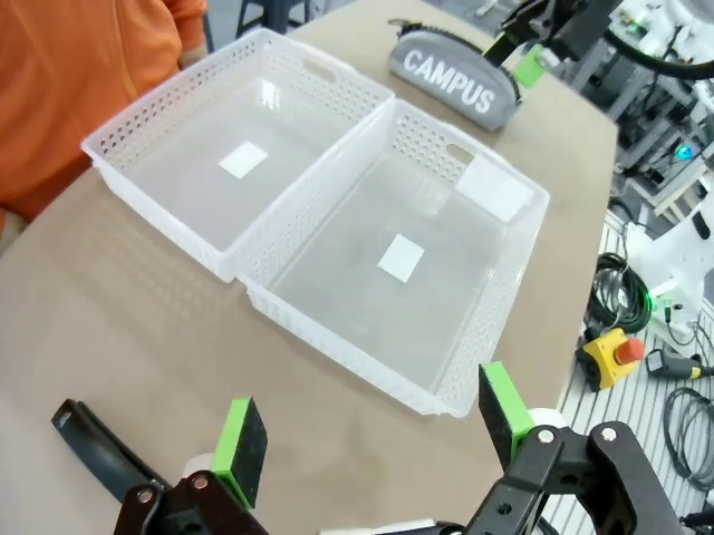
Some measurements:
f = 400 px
(1) What's the depth to point (63, 378)? Roughly is fine.
Solution: 296 mm
(2) distance from camera to point (548, 424)? Roughly is fine.
Solution: 94 mm
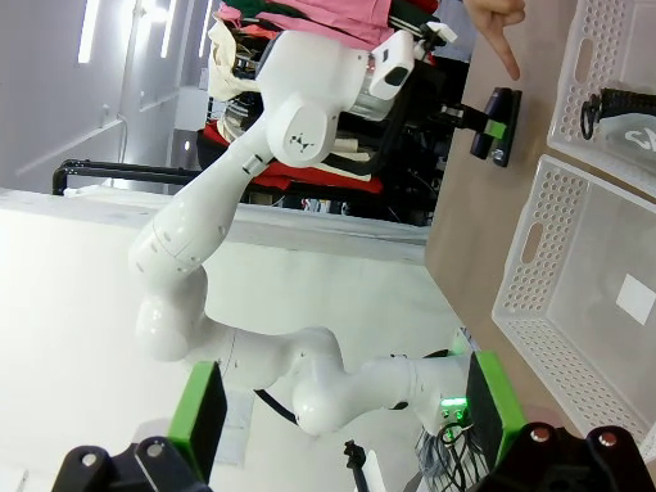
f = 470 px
(3) What's the depth to point (552, 341)? Roughly is fine.
Solution: 501 mm
(4) distance from camera to point (416, 215)? Roughly is fine.
Solution: 2791 mm
